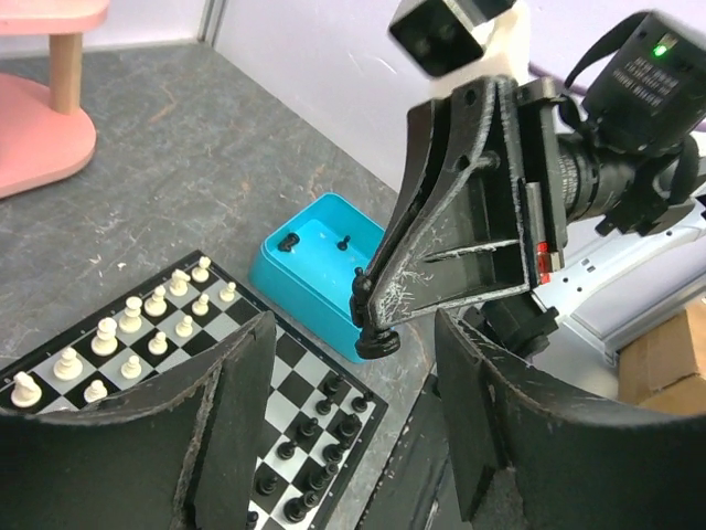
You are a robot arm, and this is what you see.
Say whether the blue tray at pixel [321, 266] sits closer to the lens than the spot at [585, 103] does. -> No.
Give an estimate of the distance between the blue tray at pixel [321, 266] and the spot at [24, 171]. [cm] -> Approximately 34.7 cm.
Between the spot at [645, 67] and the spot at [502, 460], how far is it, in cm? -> Approximately 22.6 cm.
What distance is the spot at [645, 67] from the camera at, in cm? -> Approximately 21.4 cm.
